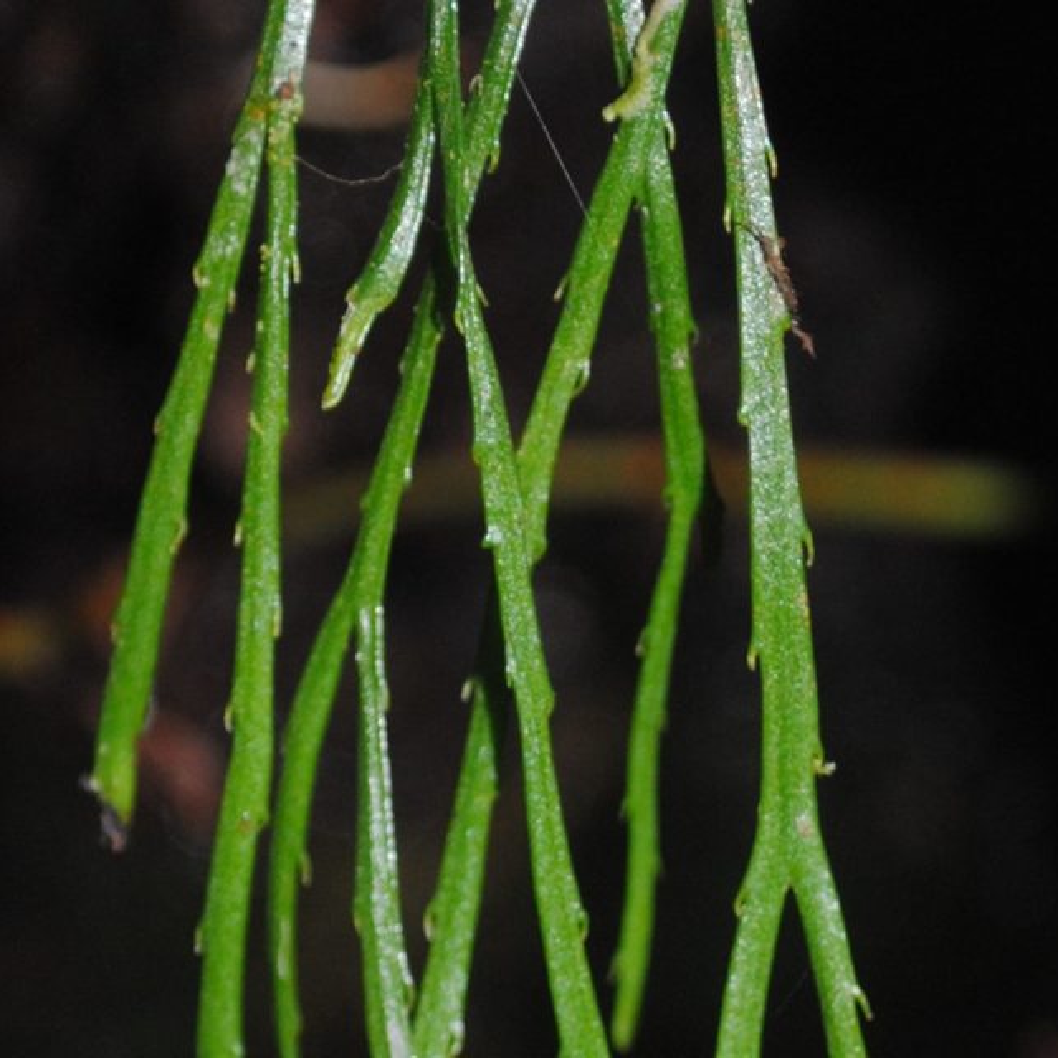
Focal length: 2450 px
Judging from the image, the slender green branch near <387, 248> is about 2.1 cm long.
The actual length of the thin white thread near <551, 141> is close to 1.0 cm.
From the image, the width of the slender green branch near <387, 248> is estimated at 0.2 cm.
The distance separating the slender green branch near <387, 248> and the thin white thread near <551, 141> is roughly 1.7 cm.
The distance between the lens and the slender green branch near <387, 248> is 14.3 cm.
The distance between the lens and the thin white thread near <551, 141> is 15.4 cm.
